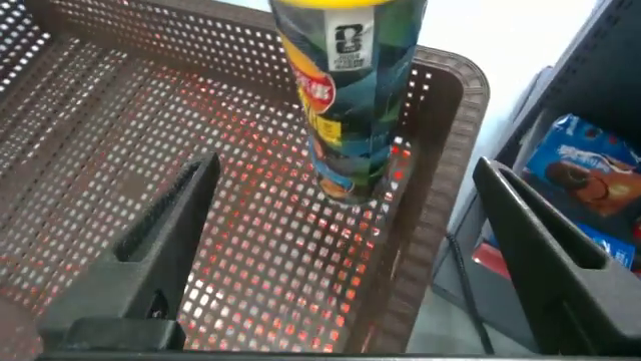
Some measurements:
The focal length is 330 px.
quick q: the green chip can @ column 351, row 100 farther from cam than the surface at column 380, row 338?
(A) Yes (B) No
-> (B)
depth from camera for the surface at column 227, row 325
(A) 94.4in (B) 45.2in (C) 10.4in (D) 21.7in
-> (C)
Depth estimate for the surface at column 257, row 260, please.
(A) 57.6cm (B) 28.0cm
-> (B)
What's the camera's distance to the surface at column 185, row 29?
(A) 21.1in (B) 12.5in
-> (B)
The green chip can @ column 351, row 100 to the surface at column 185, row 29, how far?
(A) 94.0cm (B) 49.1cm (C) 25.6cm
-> (C)
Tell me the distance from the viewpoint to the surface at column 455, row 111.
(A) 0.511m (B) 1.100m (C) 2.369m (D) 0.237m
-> (D)
